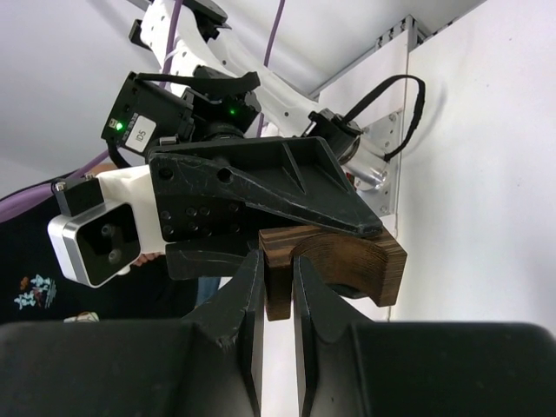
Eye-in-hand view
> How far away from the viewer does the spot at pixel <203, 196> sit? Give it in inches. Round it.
Roughly 8 in.
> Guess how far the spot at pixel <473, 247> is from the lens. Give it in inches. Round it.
Roughly 16 in.
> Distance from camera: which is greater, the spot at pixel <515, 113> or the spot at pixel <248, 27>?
The spot at pixel <248, 27>.
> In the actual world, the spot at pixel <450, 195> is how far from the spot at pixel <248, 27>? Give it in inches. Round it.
Roughly 24 in.
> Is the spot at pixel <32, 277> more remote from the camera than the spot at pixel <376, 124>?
Yes.
